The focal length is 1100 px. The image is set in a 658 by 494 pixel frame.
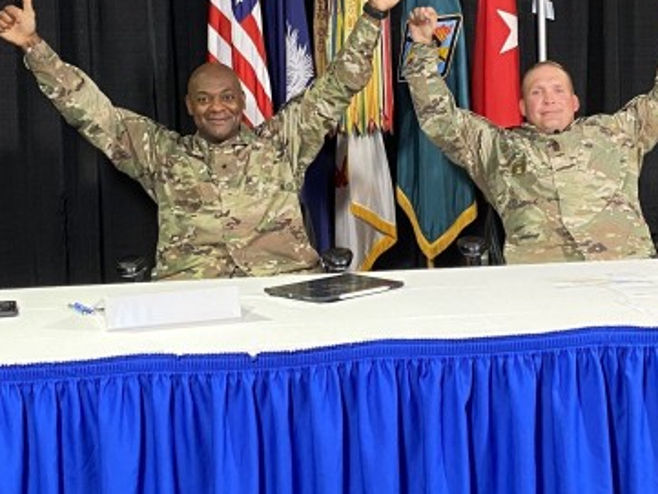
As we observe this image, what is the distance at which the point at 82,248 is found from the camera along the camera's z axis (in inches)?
146

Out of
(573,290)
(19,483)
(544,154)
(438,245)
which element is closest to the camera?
(19,483)

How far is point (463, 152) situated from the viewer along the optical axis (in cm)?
334

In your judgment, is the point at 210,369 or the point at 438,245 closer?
the point at 210,369

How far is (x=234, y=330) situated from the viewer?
6.50ft

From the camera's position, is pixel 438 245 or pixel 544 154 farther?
pixel 438 245

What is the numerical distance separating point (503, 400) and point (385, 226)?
201 centimetres

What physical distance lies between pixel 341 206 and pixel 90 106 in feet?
3.21

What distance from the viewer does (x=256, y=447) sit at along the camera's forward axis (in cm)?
184

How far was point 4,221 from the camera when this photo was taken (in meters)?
3.62

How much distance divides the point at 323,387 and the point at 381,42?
2.11 m

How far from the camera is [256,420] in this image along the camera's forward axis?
6.04 ft

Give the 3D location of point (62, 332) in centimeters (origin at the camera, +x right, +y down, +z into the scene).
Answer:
(-47, 15, 201)

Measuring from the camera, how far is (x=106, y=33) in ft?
12.0

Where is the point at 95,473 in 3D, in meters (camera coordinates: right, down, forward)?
(-0.38, 0.37, 1.85)

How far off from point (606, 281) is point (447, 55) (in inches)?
68.5

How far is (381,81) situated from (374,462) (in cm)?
213

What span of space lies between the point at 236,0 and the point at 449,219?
1.06 meters

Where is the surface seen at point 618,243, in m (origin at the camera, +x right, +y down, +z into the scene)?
(0.88, -0.01, 3.29)

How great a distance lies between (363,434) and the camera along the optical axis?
1.84 meters

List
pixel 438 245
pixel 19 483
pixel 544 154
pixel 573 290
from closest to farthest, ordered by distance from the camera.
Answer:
pixel 19 483 → pixel 573 290 → pixel 544 154 → pixel 438 245

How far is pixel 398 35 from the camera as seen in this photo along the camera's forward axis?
12.7 ft

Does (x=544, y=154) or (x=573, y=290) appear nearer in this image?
(x=573, y=290)
